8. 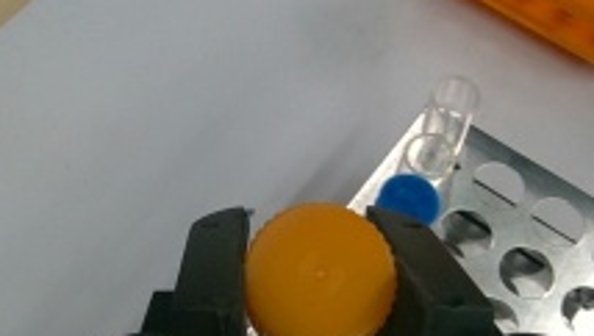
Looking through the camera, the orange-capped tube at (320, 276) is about 8.7 centimeters away.
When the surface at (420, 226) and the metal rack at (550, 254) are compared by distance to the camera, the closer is the surface at (420, 226).
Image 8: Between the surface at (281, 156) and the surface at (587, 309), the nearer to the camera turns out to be the surface at (587, 309).
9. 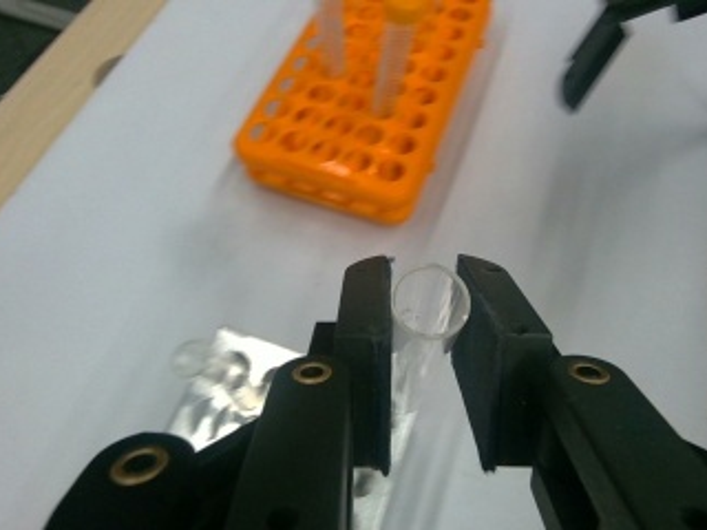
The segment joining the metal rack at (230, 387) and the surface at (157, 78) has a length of 30.6 centimeters.
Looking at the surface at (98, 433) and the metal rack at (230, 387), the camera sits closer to the metal rack at (230, 387).
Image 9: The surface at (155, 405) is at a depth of 29.3 centimeters.
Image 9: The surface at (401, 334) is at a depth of 9.1 centimeters.
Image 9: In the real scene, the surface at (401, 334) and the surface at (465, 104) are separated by 33.4 centimeters, point to point.
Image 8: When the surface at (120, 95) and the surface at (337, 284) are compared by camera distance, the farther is the surface at (120, 95).
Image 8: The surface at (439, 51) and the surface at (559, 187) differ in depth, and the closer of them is the surface at (559, 187).
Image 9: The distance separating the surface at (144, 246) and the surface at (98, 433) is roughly 12.5 centimeters.
